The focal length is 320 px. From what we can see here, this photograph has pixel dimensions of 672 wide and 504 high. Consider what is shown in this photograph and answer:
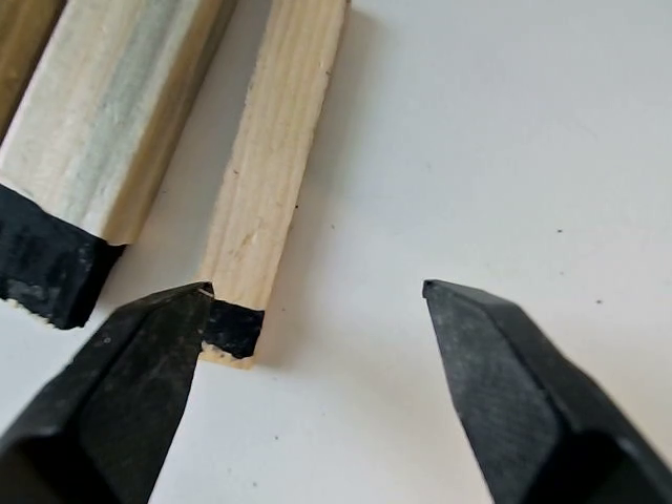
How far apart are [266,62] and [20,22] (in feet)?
0.315

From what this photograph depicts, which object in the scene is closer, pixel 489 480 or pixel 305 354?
pixel 489 480

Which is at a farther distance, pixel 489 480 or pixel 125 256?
pixel 125 256

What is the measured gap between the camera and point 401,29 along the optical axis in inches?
5.33

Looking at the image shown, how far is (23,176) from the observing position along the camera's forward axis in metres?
0.111

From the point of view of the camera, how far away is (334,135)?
13.1cm

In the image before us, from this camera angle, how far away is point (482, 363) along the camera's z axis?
2.70 inches

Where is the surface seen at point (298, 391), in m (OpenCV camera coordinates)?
(-0.012, 0.046, 0.122)

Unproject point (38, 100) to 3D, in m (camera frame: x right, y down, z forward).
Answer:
(-0.105, -0.061, 0.113)

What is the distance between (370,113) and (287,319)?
91 millimetres

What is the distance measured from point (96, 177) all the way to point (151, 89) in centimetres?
3.8

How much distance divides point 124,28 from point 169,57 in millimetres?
20

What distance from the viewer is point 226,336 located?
116 millimetres

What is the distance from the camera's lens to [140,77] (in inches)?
4.56

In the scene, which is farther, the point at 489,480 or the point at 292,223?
the point at 292,223

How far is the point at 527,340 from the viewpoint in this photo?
0.202ft

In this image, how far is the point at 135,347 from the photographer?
2.45 inches

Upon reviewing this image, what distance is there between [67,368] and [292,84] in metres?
0.115

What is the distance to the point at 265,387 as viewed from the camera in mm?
121

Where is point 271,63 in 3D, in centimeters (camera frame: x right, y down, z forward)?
(-2.2, -7.8, 12.1)
